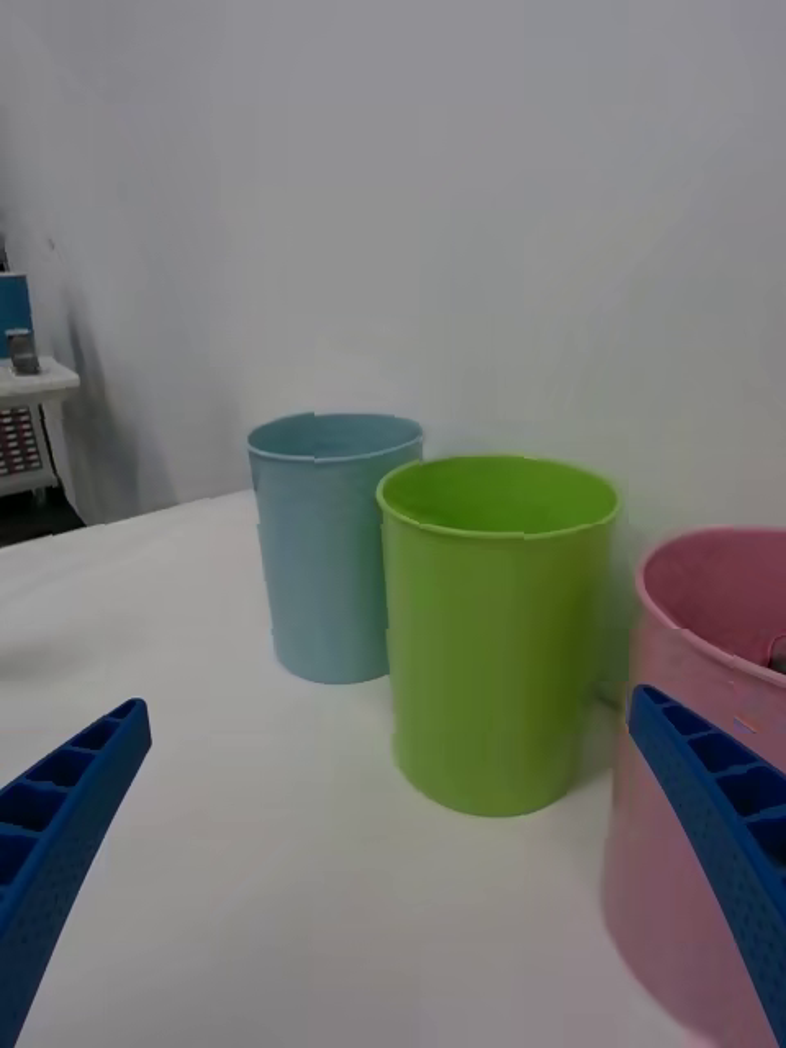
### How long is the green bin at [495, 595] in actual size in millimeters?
Roughly 265 mm.

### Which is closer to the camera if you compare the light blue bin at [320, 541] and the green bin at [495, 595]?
the green bin

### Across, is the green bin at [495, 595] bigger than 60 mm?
Yes

